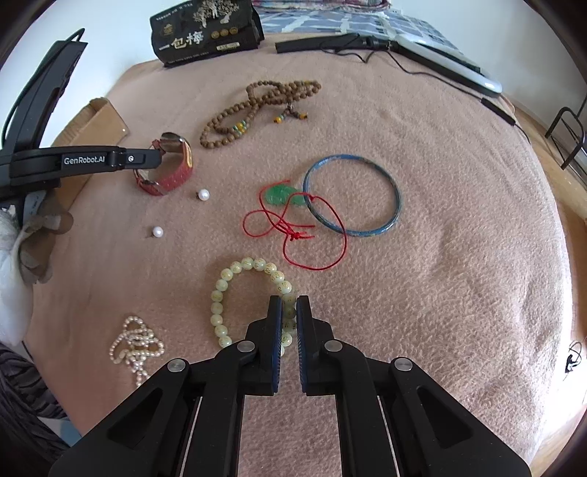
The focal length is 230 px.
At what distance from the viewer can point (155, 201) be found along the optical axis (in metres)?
0.173

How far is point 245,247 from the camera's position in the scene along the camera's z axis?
146mm

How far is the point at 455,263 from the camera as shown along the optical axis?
12.6cm

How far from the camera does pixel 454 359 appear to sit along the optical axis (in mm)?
101

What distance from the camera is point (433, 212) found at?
141mm

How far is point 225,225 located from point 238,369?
0.110 m

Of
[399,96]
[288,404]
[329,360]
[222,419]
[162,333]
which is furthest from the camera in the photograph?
[399,96]

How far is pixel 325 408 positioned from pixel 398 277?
9.0 centimetres

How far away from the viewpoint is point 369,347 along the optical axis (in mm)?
114

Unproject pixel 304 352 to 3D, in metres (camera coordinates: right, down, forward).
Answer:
(0.006, 0.039, 0.074)

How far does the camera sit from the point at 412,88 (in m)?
0.211

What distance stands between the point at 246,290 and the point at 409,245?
109 millimetres

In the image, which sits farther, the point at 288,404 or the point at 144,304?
the point at 144,304

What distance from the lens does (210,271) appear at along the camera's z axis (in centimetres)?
14.2

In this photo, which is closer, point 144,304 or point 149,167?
point 144,304

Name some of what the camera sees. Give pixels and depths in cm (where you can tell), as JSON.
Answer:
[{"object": "red-corded jade pendant", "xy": [281, 195], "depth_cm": 15.8}, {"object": "blue bangle", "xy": [352, 195]}, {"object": "pale bead bracelet", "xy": [235, 275]}]

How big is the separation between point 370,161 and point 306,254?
0.091 m

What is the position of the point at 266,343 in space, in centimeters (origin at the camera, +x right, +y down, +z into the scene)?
(-0.8, 3.6, 7.6)
